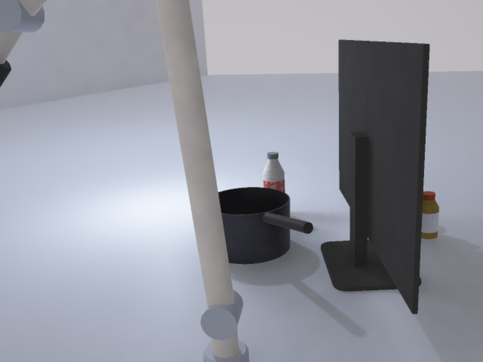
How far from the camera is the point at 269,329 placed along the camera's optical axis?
83.6 centimetres

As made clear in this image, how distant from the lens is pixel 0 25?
652 mm

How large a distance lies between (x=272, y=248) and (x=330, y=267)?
0.445ft

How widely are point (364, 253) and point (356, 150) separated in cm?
21.5

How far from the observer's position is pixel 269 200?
4.022 ft

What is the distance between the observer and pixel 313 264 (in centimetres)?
106.2

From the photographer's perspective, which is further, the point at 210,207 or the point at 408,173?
the point at 408,173

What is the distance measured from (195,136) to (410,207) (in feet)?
1.068

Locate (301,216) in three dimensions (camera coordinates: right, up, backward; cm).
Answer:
(16.2, -9.7, -133.9)

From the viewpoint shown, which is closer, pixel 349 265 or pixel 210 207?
pixel 210 207

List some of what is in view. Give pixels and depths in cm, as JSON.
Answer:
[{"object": "monitor", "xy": [381, 167], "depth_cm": 86.2}, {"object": "pot", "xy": [257, 228], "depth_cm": 105.9}]

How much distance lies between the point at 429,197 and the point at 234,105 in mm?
2525

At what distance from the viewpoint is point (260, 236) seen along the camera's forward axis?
1.065m

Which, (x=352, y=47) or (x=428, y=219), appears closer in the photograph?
(x=352, y=47)

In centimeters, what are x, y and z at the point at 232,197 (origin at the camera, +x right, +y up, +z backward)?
(-2.2, -4.0, -123.5)

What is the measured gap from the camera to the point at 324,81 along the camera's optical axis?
4894 mm

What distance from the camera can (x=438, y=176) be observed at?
1.621 m

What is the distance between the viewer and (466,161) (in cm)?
177.7
